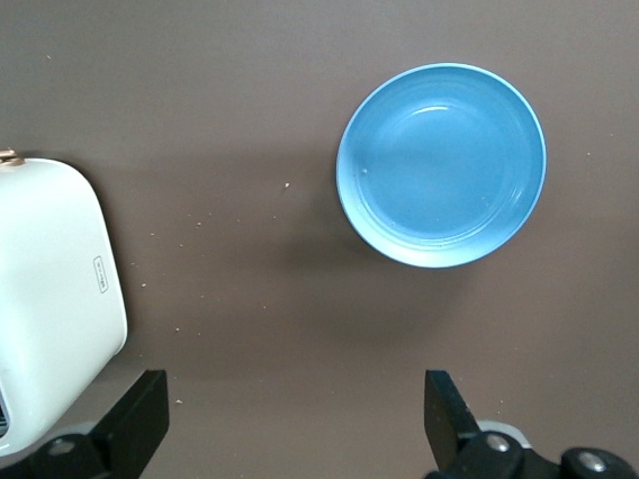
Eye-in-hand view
What's the range from the camera to the toaster at pixel (29, 300), in cm? No need to be exact.
Answer:
Close to 34cm.
Find the left/right offset of the toaster at pixel (29, 300) relative to the tips of the gripper. [cm] No need to be exact.
Answer:
Just about 22cm left.
